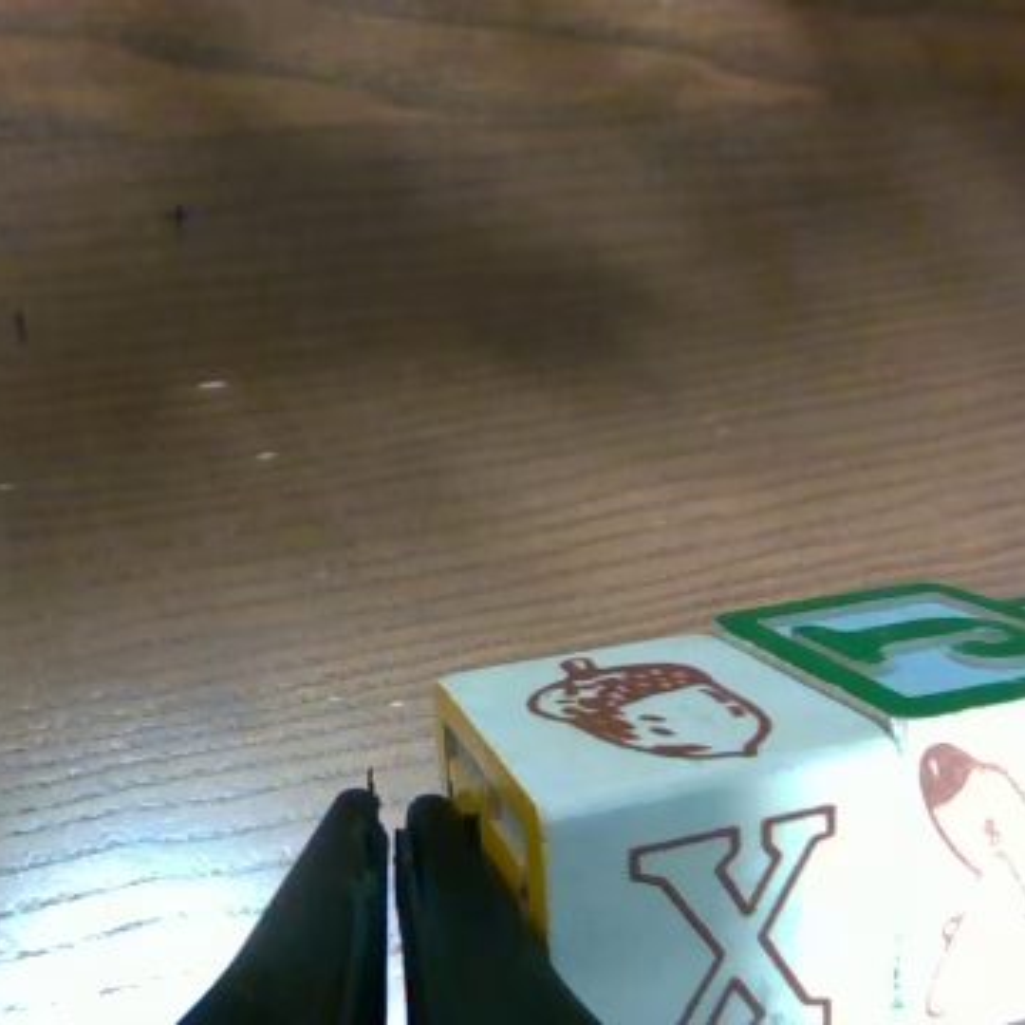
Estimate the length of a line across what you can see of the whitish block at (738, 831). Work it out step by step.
True size ≈ 3.9 cm
Edges: (485, 831), (889, 831)
Size in pixels = 889 − 485 = 404 px
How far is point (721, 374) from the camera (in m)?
0.22
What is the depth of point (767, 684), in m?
0.10
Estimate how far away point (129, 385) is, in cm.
18.2
